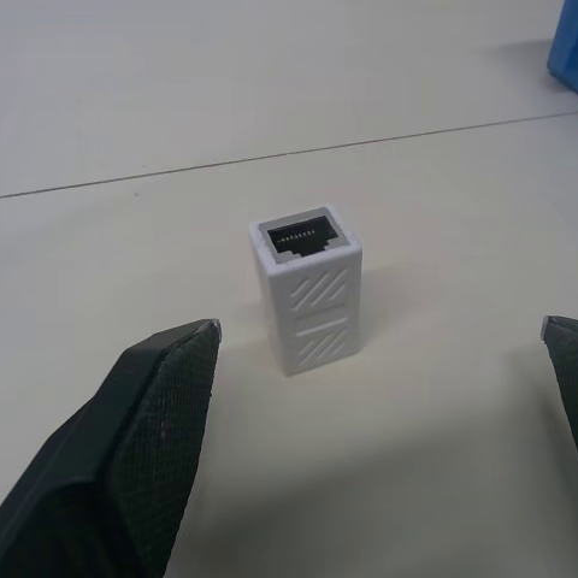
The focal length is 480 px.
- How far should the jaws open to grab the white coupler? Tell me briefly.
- 2.0 centimeters
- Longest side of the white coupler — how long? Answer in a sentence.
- It measures roughly 3.7 centimeters.
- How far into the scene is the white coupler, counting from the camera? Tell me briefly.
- Approximately 9.9 centimeters.
